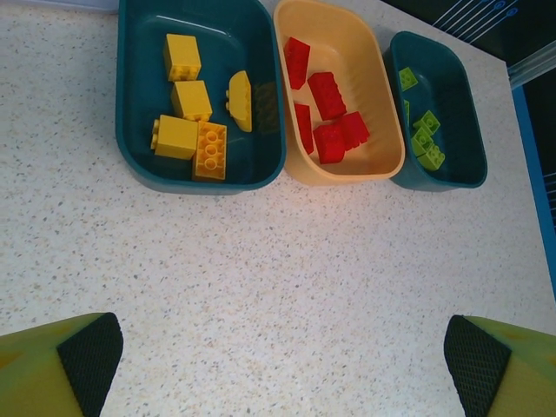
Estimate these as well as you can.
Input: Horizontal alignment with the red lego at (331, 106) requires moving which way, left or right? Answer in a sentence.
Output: The lateral correction needed for the red lego at (331, 106) is to the right.
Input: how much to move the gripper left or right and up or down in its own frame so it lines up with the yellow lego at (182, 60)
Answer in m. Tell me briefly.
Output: Go 0.11 m to the left and 0.05 m up.
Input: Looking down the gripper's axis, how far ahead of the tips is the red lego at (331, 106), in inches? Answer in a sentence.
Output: Projected onto the approach axis, the distance from the fingertips to the red lego at (331, 106) comes to 16 in.
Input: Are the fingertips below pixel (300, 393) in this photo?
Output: No.
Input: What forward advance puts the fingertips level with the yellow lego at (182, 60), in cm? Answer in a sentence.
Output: The forward distance from the fingertips along the tool axis to the yellow lego at (182, 60) is 33 cm.
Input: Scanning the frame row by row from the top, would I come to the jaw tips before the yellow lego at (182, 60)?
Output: No.
